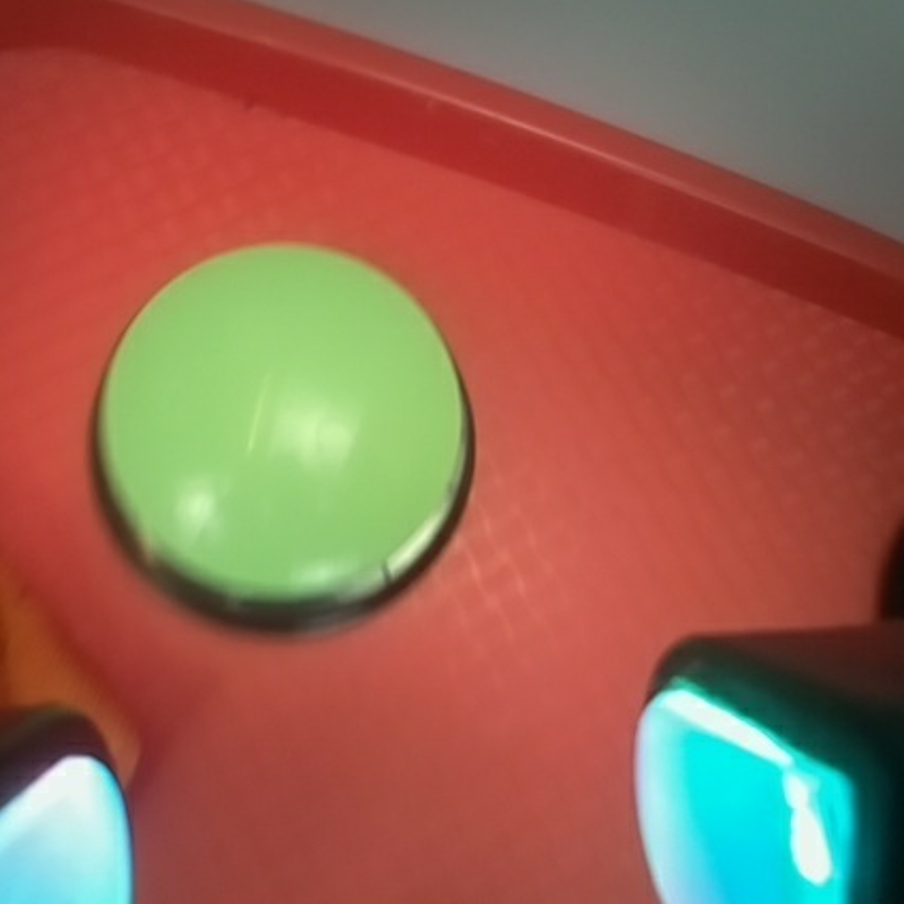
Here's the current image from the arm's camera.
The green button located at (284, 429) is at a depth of 13.6 centimetres.
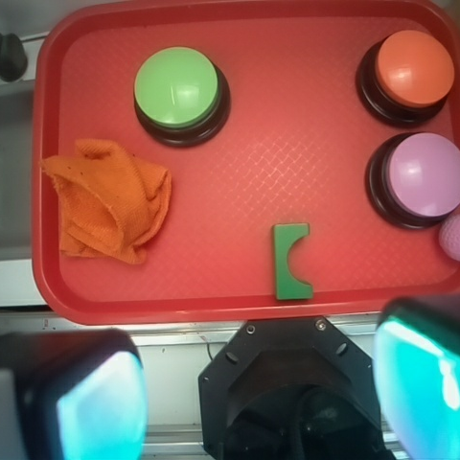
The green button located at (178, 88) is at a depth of 25.6 centimetres.
